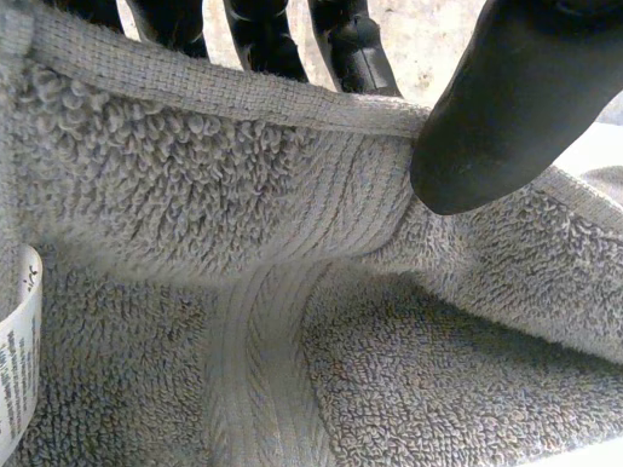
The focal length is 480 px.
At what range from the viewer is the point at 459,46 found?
735mm

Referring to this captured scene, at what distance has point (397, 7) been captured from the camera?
2.196ft

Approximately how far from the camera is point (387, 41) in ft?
2.248

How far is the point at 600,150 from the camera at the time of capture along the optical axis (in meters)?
0.682

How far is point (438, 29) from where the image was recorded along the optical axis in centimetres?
70.8

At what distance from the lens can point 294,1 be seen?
62.7 centimetres

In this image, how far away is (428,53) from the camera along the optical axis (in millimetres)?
718
